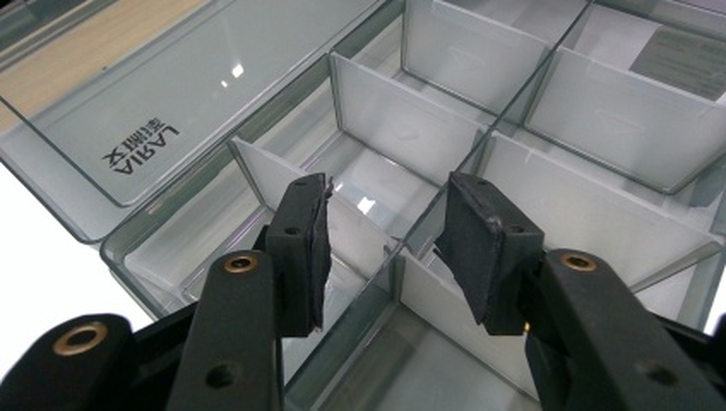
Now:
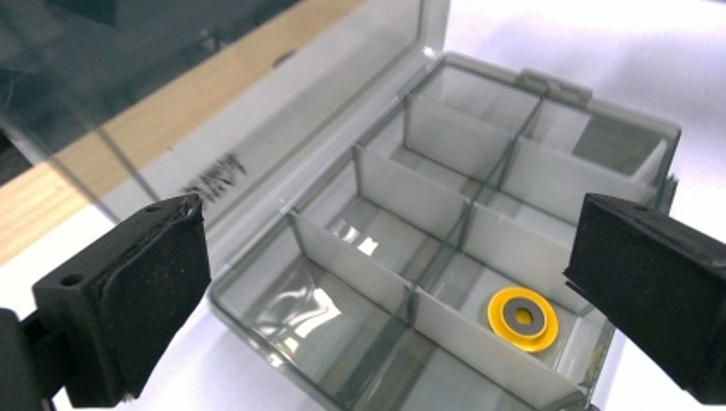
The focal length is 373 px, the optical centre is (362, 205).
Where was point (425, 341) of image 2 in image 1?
[415, 320]
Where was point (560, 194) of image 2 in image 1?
[607, 130]
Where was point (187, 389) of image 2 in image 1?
hidden
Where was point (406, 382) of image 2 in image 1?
[386, 373]
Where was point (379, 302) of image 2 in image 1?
[353, 263]
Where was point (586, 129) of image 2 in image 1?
[649, 44]
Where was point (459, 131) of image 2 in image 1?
[475, 41]
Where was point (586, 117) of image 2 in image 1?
[650, 27]
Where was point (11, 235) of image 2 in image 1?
out of view
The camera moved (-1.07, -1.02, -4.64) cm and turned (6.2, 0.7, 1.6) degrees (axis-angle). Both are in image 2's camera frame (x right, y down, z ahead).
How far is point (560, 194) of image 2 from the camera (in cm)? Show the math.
In image 1: (607, 130)
Lens distortion: small
Corrected for the turn = (607, 130) rotated by (-6.2, -0.7, -1.6) degrees = (595, 165)
Shift in x = 595 - 560 = 35 px
Pixels from centre = 595 - 362 = 233 px
Depth = (focal length * move right - pixels from centre * move ahead) / shift = (373 * (-1.07) - 233 * (-4.64)) / 35 = (-399.11 - (-1081.12)) / 35 = 682.01 / 35 = 19.5 cm
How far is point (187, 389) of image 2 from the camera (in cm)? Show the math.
In image 1: hidden, so can't triangulate
Depth by eye ≈ 16.2 cm
